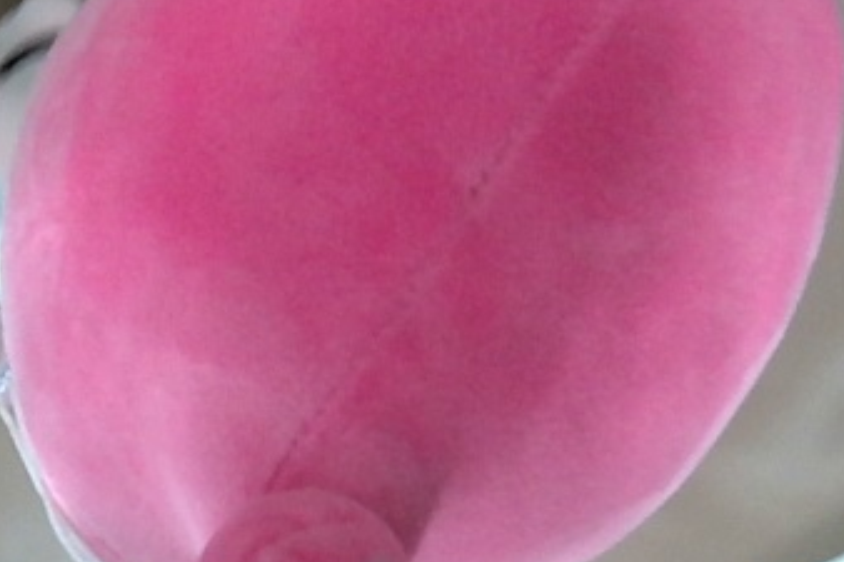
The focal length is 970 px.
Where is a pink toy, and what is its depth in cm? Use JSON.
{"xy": [425, 173], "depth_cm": 13.6}
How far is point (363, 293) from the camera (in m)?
0.134
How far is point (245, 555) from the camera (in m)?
0.115
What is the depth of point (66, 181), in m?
0.140
